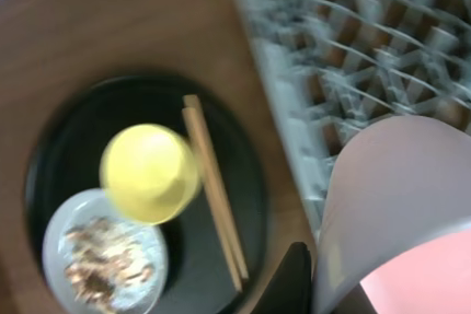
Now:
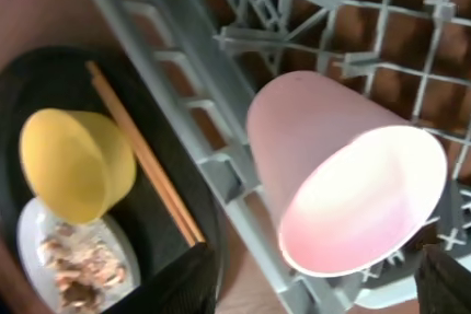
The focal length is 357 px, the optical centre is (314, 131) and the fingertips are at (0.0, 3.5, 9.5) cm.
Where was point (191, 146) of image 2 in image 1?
[306, 184]
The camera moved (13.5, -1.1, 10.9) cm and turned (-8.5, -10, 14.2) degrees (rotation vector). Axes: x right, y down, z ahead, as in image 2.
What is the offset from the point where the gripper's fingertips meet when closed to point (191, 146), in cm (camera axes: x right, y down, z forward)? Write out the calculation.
Match in image 1: (306, 184)
Lens distortion: small
Without the rotation = (306, 184) rotated by (8.5, 10, -14.2) degrees = (375, 124)
Shift in x = 375 - 191 = 184 px
Pixels from centre = 375 - 314 = 61 px
Depth = (focal length × move right - pixels from centre × move ahead) / shift = (357 × 13.5 - 61 × 10.9) / 184 = (4819.5 - 664.9) / 184 = 4154.6 / 184 = 22.6 cm
Right of the camera = (x - centre x) × depth / focal length = (191 - 314) × 22.6 / 357 = -7.8 cm
Down from the camera = (y - centre y) × depth / focal length = (146 - 131) × 22.6 / 357 = 0.9 cm
From the fingertips = (right, down, depth) - fingertips = (-7.8, 0.9, 22.6) - (0.0, 3.5, 9.5) = (-7.8, -2.6, 13.1) cm
Would the fingertips close on that exact spot? no
